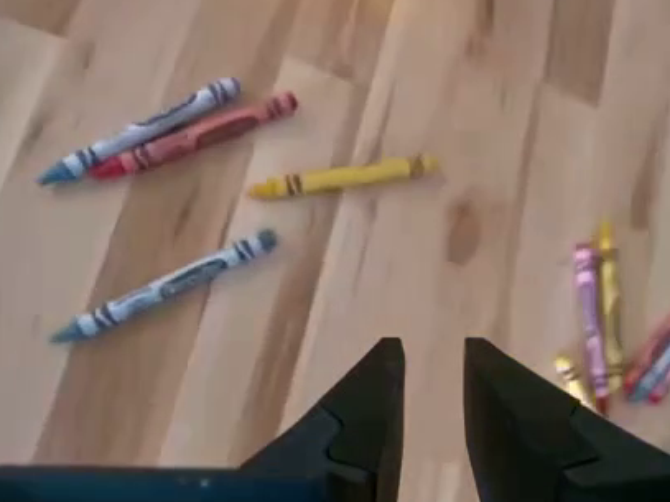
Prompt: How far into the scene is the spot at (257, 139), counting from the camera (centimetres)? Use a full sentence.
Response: Along the camera's viewing axis, the spot at (257, 139) is 25.1 cm out.

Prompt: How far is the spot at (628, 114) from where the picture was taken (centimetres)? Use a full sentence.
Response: Seen from the camera, the spot at (628, 114) lies at a depth of 30.3 cm.

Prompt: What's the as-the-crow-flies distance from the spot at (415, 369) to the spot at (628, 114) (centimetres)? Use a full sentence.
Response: In the real scene, the spot at (415, 369) and the spot at (628, 114) are separated by 20.1 cm, point to point.

